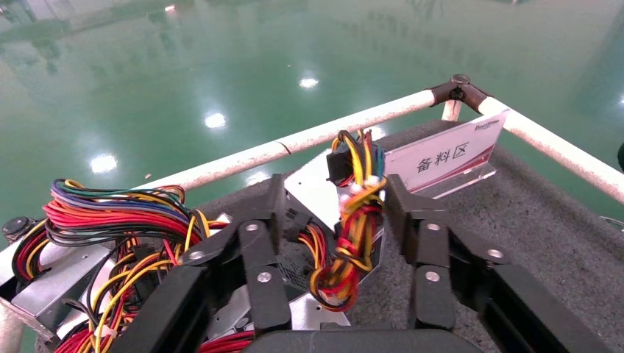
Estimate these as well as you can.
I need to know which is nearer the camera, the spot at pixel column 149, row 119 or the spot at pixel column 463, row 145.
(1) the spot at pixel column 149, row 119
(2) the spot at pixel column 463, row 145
2
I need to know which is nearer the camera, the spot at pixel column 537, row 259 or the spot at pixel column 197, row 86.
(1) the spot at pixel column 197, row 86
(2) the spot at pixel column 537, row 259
2
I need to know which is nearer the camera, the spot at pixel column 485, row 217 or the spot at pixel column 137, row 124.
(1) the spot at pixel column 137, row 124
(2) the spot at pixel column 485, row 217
2
